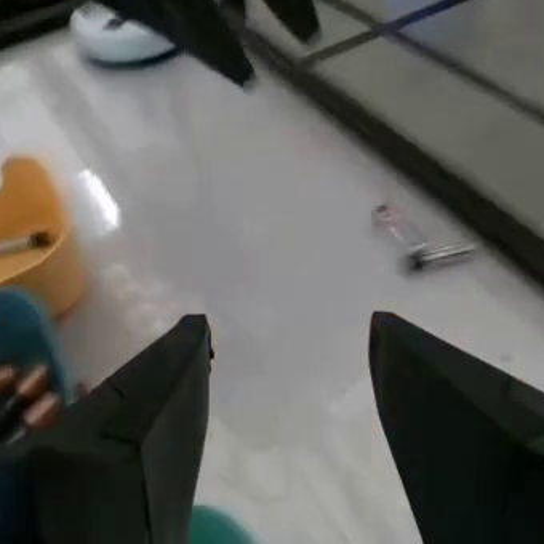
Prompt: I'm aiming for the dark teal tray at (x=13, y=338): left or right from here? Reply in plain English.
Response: My answer: left.

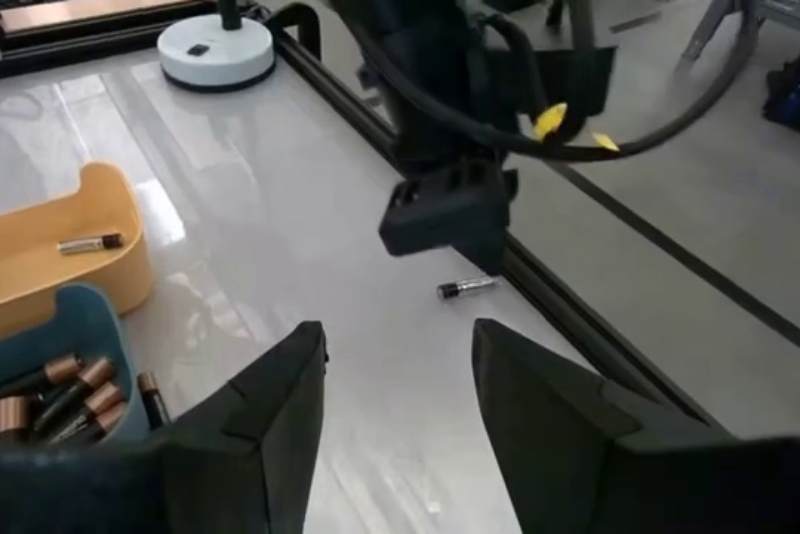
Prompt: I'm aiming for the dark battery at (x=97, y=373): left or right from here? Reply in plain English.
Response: My answer: left.

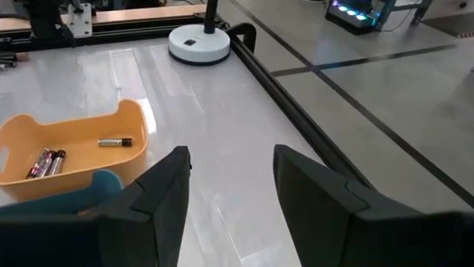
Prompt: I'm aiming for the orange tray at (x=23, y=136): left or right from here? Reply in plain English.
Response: My answer: left.

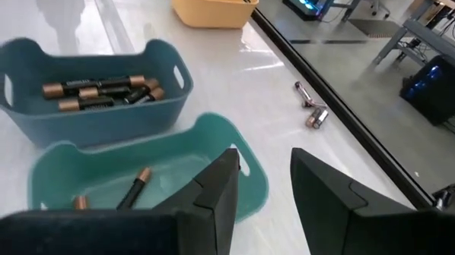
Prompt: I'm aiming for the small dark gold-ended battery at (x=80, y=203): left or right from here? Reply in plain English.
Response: My answer: left.

